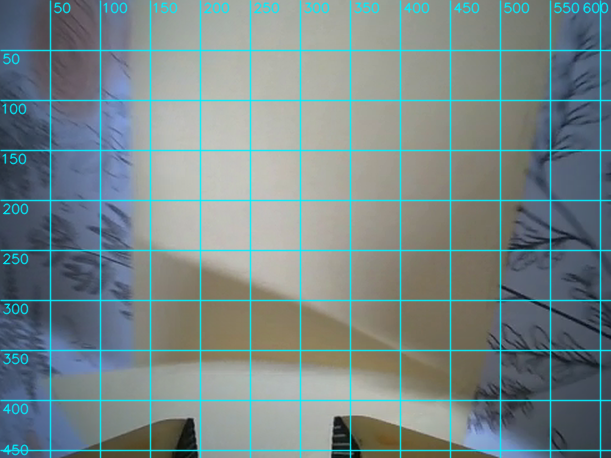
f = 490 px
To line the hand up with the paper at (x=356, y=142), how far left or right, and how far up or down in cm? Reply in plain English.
I'd say 1.9 cm to the right and 5.0 cm up.
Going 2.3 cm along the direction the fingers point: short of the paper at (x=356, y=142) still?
yes
